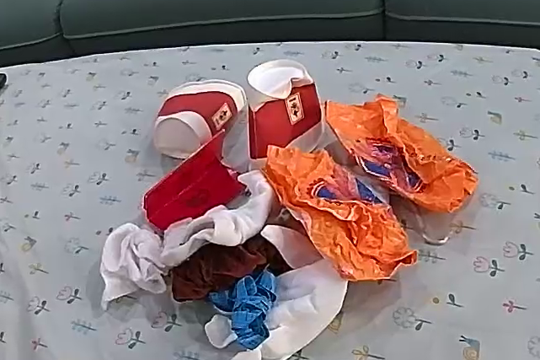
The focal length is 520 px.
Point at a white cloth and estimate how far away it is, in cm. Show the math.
Pixel: (227, 227)
Edge pixels: (164, 266), (271, 188)
Size in pixels = √((271 − 164)² + (266 − 188)²) = 132 px
Real size ≈ 9.4 cm
Distance from the camera = focal length × real size ÷ size in pixels = 520 × 9.4 ÷ 132 = 37.0 cm
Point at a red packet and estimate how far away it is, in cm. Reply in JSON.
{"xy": [200, 185], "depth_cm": 45.2}
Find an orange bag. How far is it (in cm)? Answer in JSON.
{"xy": [392, 150], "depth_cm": 46.0}
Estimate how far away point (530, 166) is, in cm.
44.8
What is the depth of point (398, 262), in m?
0.36
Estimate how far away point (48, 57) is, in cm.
100.2
